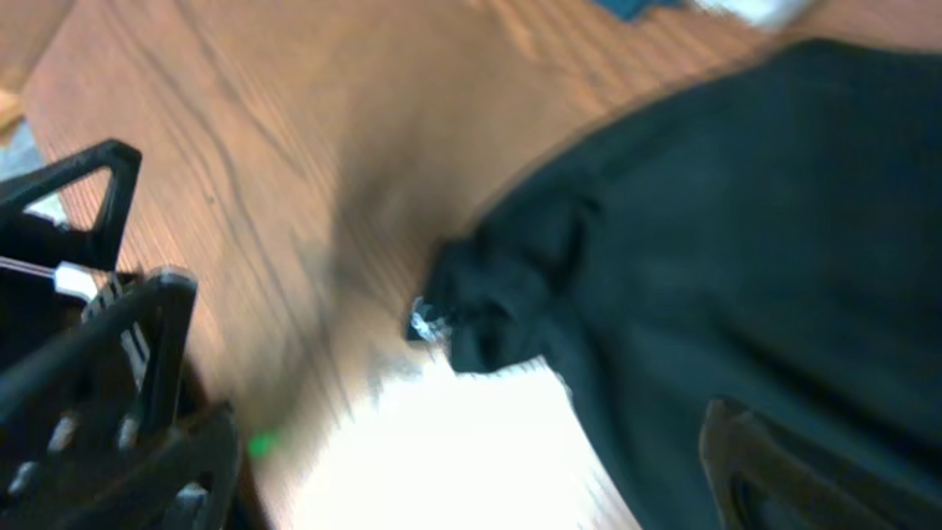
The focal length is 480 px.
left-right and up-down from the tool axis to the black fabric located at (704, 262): 12.6 centimetres right, then 3.5 centimetres down
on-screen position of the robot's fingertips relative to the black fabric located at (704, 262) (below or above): below
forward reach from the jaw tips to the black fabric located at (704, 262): 16.1 centimetres
